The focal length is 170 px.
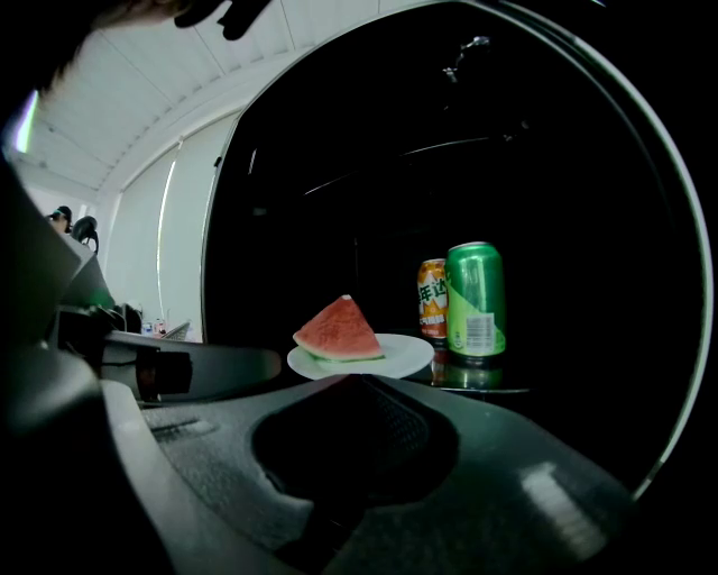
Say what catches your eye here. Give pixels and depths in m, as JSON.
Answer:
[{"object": "wedge", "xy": [340, 331], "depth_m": 0.159}]

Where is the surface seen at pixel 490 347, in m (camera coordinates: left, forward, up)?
(-0.122, 0.130, -0.056)

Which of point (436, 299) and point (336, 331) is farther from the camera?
point (436, 299)

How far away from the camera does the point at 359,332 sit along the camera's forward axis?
159 mm

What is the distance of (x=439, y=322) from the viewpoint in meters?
0.213

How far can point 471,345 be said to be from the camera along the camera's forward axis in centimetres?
14.0

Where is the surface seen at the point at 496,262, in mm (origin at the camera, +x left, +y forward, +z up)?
(-130, 135, 24)

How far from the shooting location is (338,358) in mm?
152

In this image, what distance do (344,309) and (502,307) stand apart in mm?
154

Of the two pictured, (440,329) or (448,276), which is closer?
(448,276)

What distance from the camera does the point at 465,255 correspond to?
14.9 cm

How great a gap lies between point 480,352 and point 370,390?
115 millimetres

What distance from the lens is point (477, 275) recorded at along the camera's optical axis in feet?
0.461

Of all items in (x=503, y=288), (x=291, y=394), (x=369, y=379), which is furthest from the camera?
(x=503, y=288)

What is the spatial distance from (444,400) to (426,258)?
0.310m

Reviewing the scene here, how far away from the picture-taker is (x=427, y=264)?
0.229 meters

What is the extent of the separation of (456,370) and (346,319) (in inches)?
4.58

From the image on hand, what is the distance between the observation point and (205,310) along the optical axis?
0.465 ft
